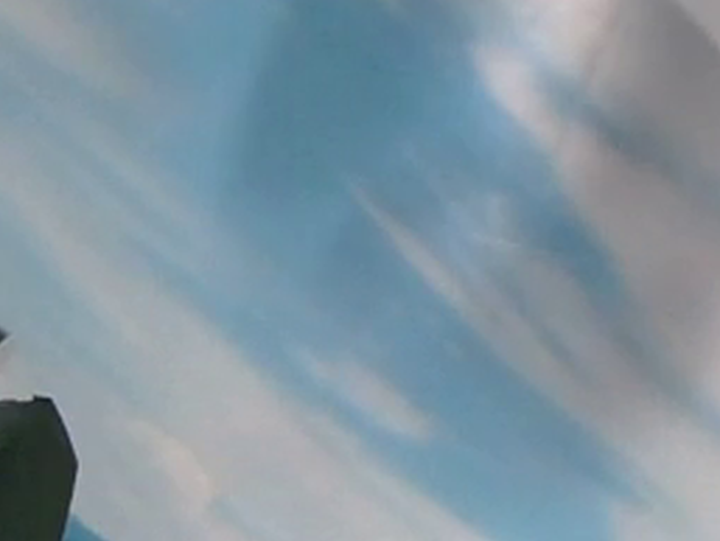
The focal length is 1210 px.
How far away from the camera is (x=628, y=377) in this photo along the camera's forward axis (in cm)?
18.3

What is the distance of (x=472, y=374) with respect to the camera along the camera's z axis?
0.634ft

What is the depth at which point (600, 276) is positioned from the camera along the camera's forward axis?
0.177 metres

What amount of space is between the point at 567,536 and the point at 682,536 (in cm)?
1.9

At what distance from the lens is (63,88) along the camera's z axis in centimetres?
19.5

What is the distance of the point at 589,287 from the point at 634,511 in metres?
0.041

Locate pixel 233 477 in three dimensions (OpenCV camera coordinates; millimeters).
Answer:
(-22, 37, 222)

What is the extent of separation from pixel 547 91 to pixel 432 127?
0.018m

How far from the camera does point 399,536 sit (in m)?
0.214

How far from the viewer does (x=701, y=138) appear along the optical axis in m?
0.162

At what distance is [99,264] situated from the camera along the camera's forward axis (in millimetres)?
209

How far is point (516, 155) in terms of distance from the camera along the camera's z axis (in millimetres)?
173

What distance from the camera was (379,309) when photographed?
19.4 cm

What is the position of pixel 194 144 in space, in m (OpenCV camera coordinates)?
(-0.025, -0.020, 0.191)

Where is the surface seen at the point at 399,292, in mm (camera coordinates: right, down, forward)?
(7, 3, 191)

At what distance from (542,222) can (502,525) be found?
58mm
